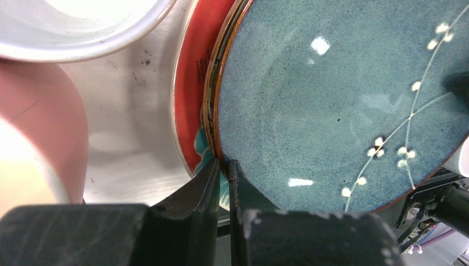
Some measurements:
So if I just push forward from here, do I pass within 5 centimetres of the plate at pixel [340, 119]?
nope
How far ahead of the fingertips is the plate at pixel [340, 119], measured along the gripper's pointing direction? A rough figure will do.
5 centimetres
